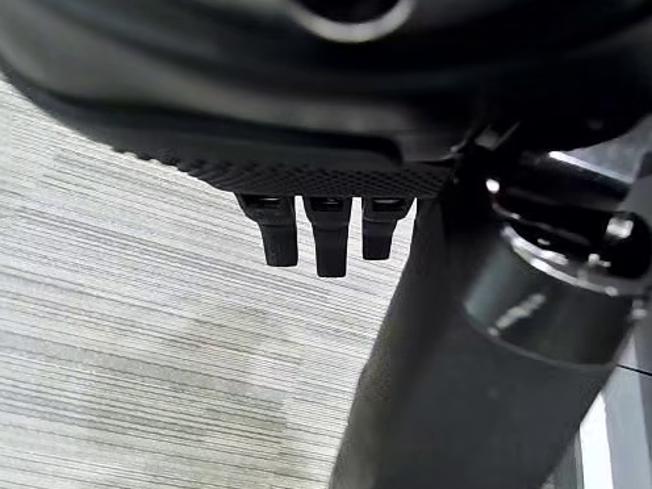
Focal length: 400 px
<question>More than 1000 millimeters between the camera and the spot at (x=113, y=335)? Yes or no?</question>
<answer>No.</answer>
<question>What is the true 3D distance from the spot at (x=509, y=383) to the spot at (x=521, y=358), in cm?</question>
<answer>0.6 centimeters.</answer>
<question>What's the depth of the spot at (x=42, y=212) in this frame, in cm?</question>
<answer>61.9 centimeters.</answer>
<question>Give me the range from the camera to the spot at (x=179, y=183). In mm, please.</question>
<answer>690 millimeters.</answer>
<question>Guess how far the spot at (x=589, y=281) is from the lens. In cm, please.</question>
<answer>5.7 centimeters.</answer>
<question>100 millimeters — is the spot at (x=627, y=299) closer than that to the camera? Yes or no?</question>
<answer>Yes.</answer>
